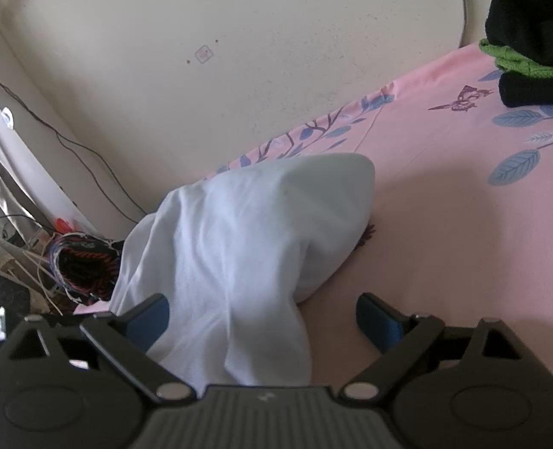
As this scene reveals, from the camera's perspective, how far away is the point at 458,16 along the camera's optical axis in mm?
300

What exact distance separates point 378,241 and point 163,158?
0.682 meters

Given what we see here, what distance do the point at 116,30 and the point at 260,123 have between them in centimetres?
38.1

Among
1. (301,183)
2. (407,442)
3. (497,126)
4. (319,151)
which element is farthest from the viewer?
(319,151)

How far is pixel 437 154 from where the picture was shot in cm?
22.8

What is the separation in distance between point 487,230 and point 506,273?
1.31 inches

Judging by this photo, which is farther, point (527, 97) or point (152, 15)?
point (152, 15)

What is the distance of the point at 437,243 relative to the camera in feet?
0.524

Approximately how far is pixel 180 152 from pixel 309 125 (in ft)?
1.111

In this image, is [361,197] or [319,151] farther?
[319,151]

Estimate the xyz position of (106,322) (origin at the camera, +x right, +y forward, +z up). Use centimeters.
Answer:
(-5.3, 8.7, -3.1)

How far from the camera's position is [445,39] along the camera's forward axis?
332 millimetres

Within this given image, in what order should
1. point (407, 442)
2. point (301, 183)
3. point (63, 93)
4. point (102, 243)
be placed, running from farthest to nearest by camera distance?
point (63, 93), point (102, 243), point (301, 183), point (407, 442)

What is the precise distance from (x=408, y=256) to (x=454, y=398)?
0.406ft

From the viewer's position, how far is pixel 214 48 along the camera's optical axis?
487mm

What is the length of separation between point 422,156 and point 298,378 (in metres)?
0.204

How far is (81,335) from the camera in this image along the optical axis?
7.4 centimetres

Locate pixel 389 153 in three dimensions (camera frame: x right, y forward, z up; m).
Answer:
(0.109, 0.288, 0.068)

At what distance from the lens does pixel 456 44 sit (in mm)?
330

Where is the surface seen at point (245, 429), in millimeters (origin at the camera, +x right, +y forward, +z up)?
(-5, 48, -36)

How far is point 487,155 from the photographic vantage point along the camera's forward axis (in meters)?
0.183

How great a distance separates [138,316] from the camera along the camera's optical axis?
0.327ft

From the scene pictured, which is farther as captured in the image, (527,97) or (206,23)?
(206,23)
